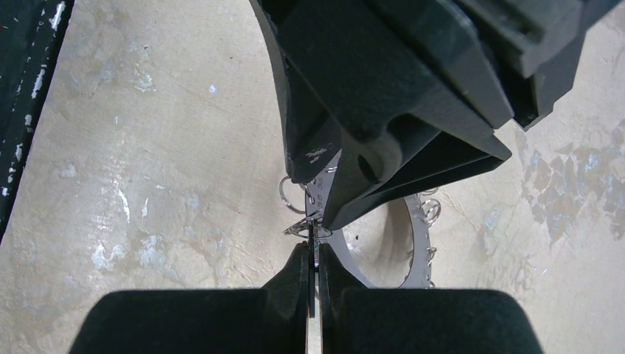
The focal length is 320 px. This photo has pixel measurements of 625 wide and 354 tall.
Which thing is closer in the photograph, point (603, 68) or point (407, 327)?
point (407, 327)

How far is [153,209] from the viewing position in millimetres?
221

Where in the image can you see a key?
(313,234)

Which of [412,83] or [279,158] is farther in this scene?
[279,158]

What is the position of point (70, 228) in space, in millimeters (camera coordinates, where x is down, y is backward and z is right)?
(31, -209, -164)

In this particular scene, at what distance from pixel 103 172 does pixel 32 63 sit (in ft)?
0.26

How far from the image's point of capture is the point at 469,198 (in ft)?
0.93

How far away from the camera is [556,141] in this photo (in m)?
0.31

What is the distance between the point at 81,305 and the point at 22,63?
0.523ft

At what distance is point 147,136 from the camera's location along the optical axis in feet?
0.72

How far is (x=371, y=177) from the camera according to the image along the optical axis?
3.52 inches

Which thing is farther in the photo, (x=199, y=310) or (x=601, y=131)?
(x=601, y=131)

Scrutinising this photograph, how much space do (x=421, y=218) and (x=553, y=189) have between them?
0.506 ft

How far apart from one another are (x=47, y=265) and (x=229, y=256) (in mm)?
115

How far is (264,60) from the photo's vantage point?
0.24 meters

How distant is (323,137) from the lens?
14.4 cm

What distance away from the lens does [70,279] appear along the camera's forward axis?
0.685 feet

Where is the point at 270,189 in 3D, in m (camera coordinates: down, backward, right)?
(0.006, -0.241, -0.036)
